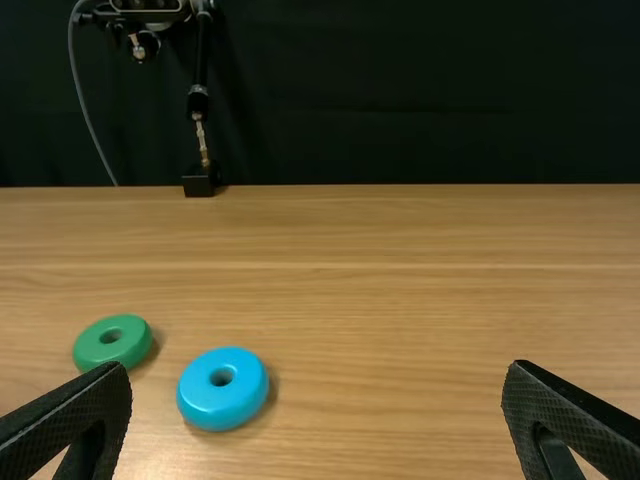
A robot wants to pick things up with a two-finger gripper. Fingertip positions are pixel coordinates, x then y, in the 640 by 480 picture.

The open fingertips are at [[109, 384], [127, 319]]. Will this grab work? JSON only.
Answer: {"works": true}

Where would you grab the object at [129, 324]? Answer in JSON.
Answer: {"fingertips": [[61, 373], [163, 328]]}

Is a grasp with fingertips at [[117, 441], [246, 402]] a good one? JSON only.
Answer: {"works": false, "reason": "finger_hits_object"}

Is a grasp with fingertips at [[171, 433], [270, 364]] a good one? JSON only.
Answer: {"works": true}

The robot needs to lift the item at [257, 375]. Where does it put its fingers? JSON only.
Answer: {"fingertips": [[164, 414], [281, 376]]}

